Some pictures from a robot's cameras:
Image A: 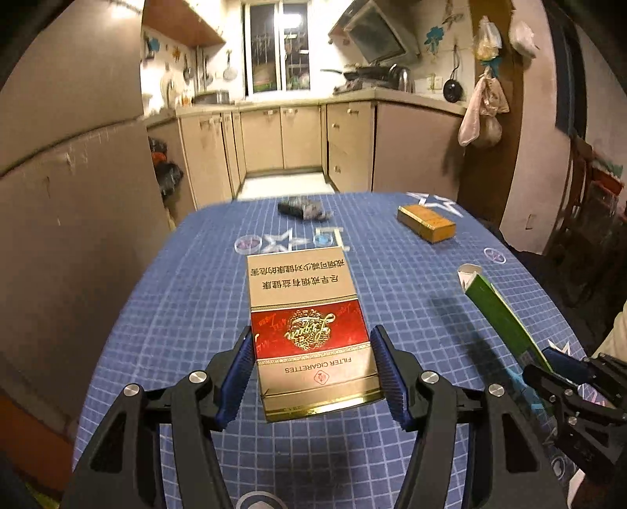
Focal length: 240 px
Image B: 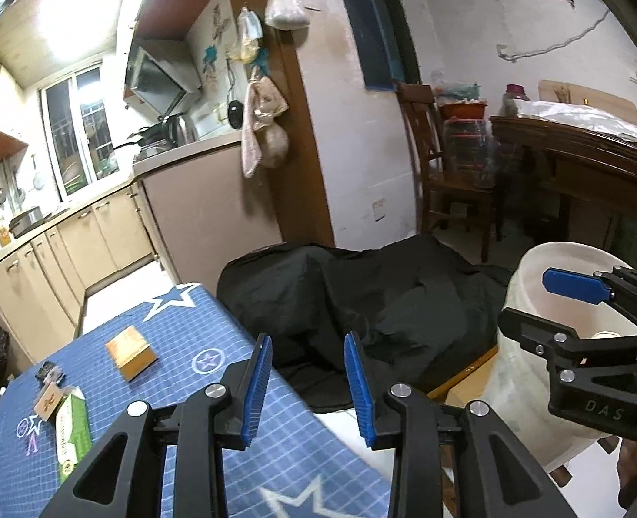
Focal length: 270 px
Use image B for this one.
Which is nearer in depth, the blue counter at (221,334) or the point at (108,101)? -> The closer one is the blue counter at (221,334).
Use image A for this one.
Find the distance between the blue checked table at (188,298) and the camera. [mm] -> 254 mm, roughly.
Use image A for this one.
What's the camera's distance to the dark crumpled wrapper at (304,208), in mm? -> Roughly 385 mm.
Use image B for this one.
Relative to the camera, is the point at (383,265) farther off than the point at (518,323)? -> Yes
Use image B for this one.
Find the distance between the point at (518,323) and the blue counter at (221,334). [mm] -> Somewhere around 312 mm.
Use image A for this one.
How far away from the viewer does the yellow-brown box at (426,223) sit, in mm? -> That's 331 mm.
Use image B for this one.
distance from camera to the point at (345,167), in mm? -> Approximately 997 mm.
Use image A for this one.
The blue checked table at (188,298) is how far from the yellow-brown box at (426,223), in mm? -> Straight line: 342 mm.
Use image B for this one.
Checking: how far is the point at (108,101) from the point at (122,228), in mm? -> About 1401 mm apart.
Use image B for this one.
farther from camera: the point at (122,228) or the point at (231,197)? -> The point at (122,228) sits farther back.
